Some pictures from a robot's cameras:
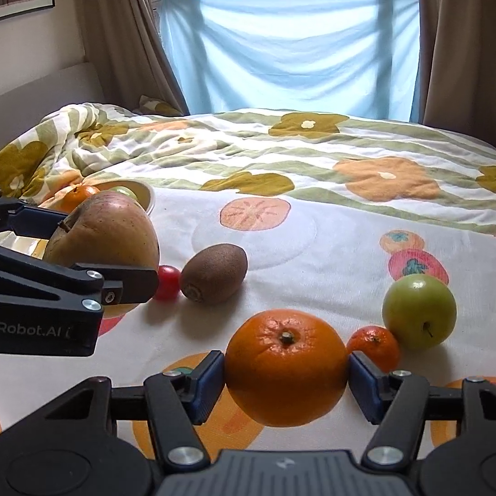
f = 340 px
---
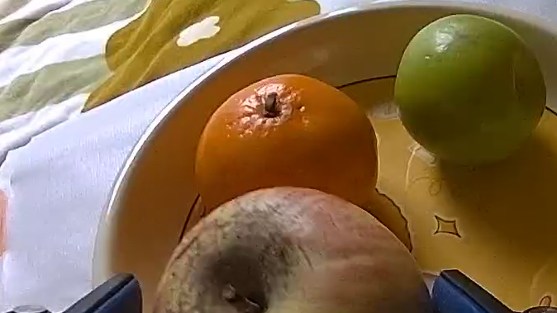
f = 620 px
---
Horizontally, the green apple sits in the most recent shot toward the right.
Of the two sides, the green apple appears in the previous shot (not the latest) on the right.
